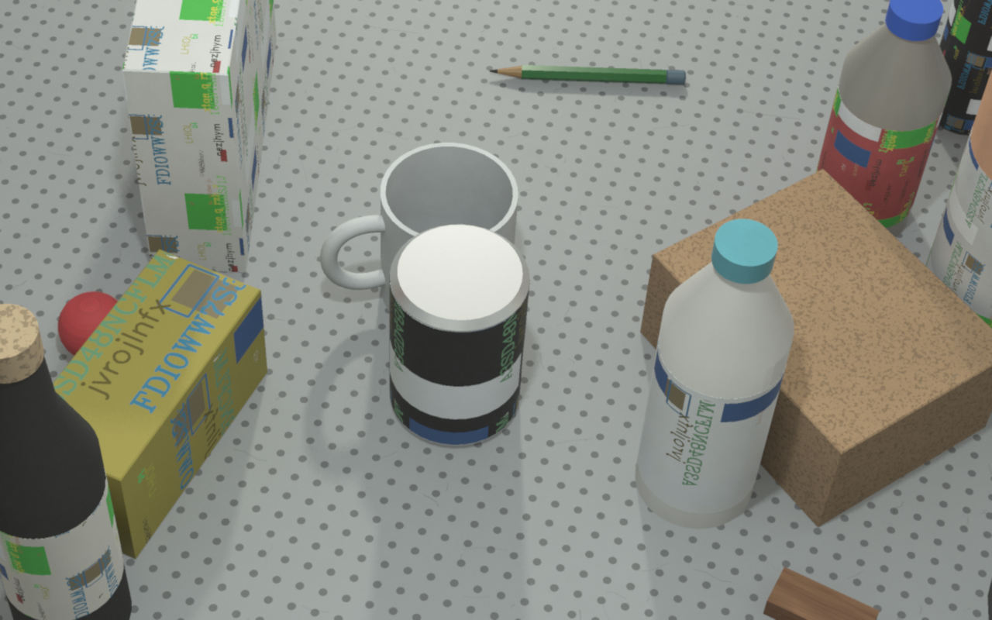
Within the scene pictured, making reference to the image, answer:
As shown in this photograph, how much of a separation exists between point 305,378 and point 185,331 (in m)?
0.099

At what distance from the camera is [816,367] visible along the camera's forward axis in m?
1.004

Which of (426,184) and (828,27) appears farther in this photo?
(828,27)

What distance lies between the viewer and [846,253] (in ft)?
3.467

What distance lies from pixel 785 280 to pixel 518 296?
0.163 metres

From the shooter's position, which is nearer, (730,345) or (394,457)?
(730,345)

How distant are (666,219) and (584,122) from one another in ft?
0.315

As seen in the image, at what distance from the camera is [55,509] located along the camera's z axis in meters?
0.850

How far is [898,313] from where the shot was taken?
103.0 centimetres

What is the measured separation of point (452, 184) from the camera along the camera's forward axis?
1104 millimetres

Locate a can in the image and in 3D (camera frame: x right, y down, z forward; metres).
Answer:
(457,333), at (-0.020, 0.012, 0.966)

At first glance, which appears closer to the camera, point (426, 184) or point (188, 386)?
point (188, 386)

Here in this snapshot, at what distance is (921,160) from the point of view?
1111 mm

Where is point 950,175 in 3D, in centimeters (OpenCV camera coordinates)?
(29.1, -8.6, 119.9)

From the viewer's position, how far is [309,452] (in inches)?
40.96

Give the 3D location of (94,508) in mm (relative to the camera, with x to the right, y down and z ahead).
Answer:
(-187, 92, 874)

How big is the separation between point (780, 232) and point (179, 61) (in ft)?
1.145

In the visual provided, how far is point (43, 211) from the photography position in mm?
1145
